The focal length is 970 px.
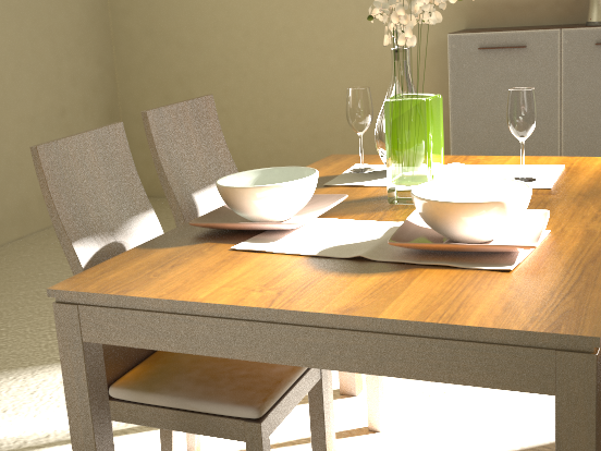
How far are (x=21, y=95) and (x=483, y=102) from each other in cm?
262

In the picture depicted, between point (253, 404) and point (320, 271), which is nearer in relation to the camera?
point (320, 271)

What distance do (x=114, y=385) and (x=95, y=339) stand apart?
0.39 metres

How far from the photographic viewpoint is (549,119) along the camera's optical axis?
195 inches

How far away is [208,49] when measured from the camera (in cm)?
606

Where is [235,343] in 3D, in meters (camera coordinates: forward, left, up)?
(1.67, 0.11, -0.20)

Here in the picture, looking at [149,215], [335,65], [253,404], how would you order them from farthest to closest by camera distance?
[335,65] > [149,215] > [253,404]

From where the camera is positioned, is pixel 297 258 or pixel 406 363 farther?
pixel 297 258

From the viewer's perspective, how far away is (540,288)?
1629 millimetres

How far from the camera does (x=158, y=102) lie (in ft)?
20.7

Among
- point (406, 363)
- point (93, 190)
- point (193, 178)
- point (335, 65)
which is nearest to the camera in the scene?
point (406, 363)

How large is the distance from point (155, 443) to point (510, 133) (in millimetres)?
2876

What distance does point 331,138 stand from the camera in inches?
231

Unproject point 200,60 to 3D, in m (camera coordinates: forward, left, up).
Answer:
(6.10, 0.63, 1.04)

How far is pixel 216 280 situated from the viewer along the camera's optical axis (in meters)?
1.79

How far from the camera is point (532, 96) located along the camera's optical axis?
7.83 ft

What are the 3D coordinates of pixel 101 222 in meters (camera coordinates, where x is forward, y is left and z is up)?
(2.20, 0.46, 0.01)

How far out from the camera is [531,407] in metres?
2.99

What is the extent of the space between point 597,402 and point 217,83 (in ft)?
16.1

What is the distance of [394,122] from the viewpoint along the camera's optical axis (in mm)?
2248

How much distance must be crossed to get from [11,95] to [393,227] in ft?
12.9

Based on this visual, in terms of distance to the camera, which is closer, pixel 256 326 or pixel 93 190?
pixel 256 326

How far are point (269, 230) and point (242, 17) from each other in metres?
4.00
